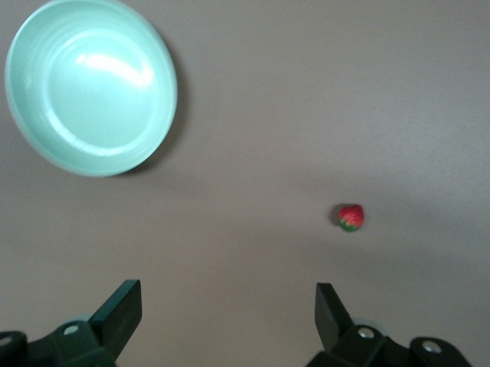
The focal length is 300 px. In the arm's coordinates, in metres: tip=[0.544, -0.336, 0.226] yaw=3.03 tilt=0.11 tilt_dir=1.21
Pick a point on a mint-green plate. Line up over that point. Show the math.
Mint-green plate: at (90, 82)
Where the gripper would land: (244, 201)
Error right in the picture ≈ -0.182 m
Error up in the picture ≈ 0.153 m
Picture right, in the arm's axes = (cos(yaw), sin(yaw)) = (cos(3.03), sin(3.03)) = (-0.994, 0.111)
Picture up, in the arm's axes = (-sin(yaw), cos(yaw)) = (-0.111, -0.994)
Move = error right × picture right + error up × picture up = -0.182 × (-0.994, 0.111) + 0.153 × (-0.111, -0.994) = (0.164, -0.172) m
Goal = tip + move = (0.544, -0.336) + (0.164, -0.172) = (0.708, -0.508) m
Length of the move = √(0.164² + (-0.172)²) = 0.238 m
Lined up before the move (within 0.02 m)? 0.238 ≥ 0.02, so no
